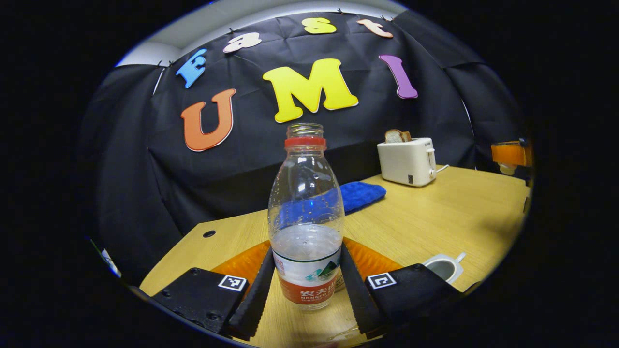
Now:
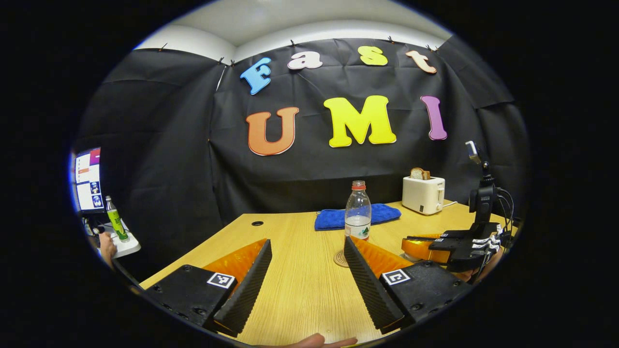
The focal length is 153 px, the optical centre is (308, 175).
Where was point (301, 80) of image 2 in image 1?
[237, 60]
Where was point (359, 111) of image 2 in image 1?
[306, 77]
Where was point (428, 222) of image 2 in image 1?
[424, 195]
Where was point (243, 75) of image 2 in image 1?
[178, 72]
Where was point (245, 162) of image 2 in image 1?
[185, 163]
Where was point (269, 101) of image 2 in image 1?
[204, 90]
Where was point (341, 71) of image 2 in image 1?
[283, 43]
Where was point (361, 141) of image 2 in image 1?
[314, 109]
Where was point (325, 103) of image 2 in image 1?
[264, 76]
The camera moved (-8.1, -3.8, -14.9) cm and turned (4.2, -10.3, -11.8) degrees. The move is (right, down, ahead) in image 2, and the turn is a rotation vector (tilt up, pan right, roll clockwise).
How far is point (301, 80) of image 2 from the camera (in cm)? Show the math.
Match in image 1: (237, 60)
Lens distortion: too large to triangulate
Estimated depth ~ 73.0 cm
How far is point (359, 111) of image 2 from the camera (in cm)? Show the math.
Match in image 1: (306, 77)
Lens distortion: too large to triangulate
Estimated depth ~ 67.9 cm
